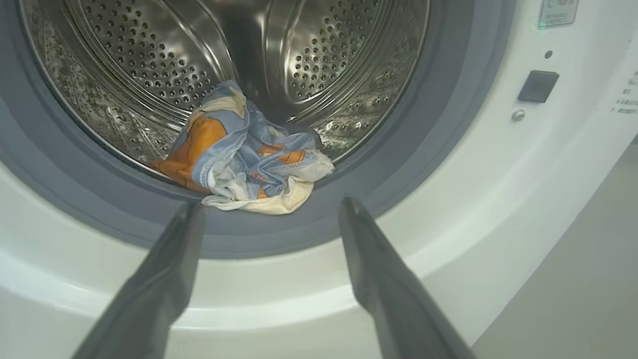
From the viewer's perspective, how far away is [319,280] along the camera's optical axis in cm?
33.4

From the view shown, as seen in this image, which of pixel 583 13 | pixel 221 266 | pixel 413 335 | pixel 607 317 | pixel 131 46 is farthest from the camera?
pixel 607 317

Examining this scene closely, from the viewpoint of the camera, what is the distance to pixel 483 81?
0.779 feet

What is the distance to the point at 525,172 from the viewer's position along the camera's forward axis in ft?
0.944

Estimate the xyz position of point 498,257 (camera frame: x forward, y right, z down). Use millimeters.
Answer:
(337, 163, 71)

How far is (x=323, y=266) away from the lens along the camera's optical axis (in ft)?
1.067

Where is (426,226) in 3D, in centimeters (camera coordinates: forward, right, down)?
(31.7, 9.3, 4.1)

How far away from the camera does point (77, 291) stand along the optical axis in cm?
26.9

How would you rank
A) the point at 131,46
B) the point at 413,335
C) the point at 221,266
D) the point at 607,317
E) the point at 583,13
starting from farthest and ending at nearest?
1. the point at 607,317
2. the point at 131,46
3. the point at 221,266
4. the point at 583,13
5. the point at 413,335

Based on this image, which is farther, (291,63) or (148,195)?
(291,63)

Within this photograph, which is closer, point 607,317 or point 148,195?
point 148,195

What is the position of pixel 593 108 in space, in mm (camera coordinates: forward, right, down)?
(252, 188, -49)

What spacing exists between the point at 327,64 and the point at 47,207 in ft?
1.549

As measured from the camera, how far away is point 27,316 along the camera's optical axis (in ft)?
0.849

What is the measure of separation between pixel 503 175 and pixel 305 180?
0.163 meters

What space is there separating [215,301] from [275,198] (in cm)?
11.5

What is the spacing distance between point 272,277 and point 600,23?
0.304 meters

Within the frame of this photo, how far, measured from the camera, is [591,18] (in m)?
0.226

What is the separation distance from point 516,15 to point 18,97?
1.029 ft

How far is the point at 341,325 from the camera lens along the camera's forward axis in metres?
0.356

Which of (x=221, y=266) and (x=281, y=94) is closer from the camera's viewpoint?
(x=221, y=266)

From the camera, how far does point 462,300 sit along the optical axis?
0.372 metres

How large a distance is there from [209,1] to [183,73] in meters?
0.122
